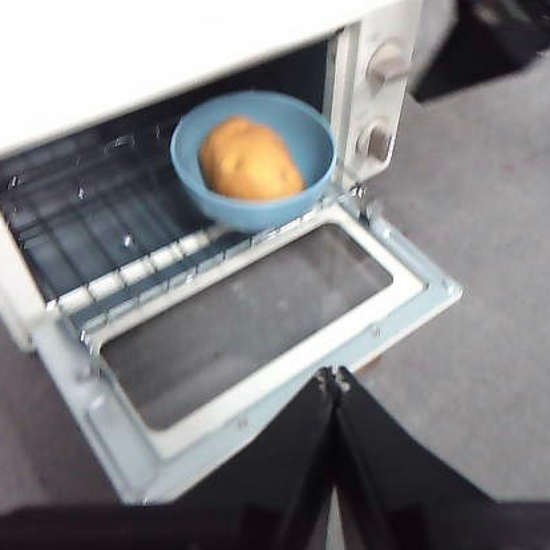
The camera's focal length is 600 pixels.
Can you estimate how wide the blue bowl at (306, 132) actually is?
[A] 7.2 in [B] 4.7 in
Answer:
[B] 4.7 in
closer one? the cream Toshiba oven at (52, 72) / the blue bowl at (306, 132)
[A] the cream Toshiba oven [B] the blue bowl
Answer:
[A] the cream Toshiba oven
